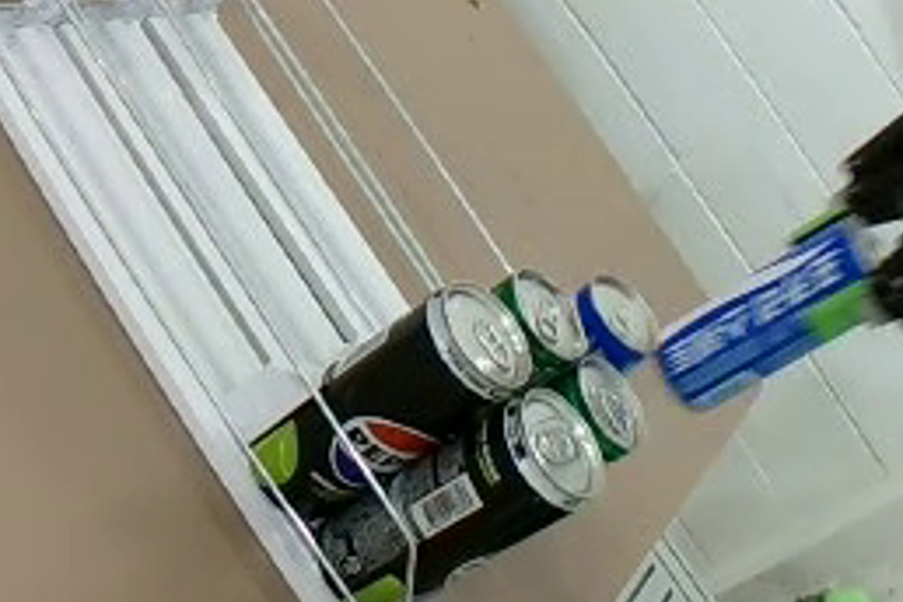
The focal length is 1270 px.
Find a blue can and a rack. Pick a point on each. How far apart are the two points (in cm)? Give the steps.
Blue can: at (803, 299), depth ≈ 63.6 cm
Rack: at (211, 229), depth ≈ 67.1 cm
Gap across the image ≈ 31.2 cm
Depth gap = 67.1 − 63.6 = 3.5 cm
Distance = √(gap across the image² + depth gap²) = √(31.2² + 3.5²) = 31.4 cm
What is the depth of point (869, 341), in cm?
209.1
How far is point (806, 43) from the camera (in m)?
2.058
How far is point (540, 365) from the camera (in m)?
0.591
